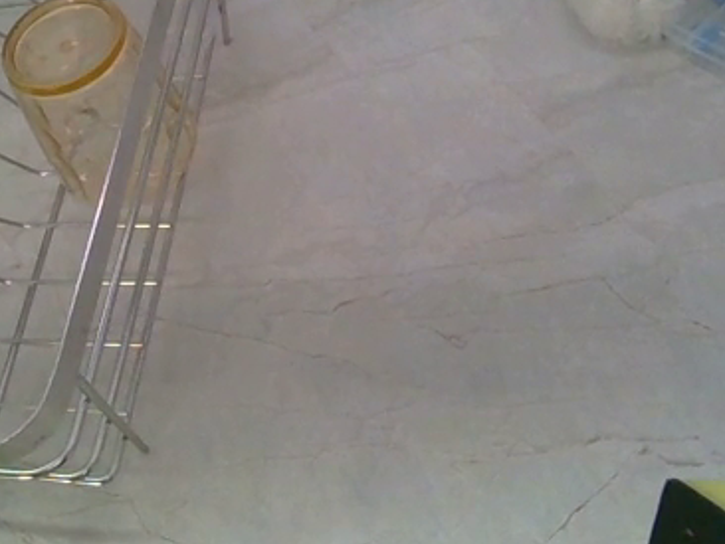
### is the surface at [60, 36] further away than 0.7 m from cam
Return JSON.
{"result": false}

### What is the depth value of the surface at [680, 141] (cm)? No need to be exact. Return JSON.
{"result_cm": 36}

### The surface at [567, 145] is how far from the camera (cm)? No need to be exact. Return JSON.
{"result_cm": 37}

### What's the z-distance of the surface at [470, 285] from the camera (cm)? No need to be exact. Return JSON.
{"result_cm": 34}

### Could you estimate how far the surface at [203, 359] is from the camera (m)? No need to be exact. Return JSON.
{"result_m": 0.35}

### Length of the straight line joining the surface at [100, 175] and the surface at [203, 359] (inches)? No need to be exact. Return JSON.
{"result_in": 4}

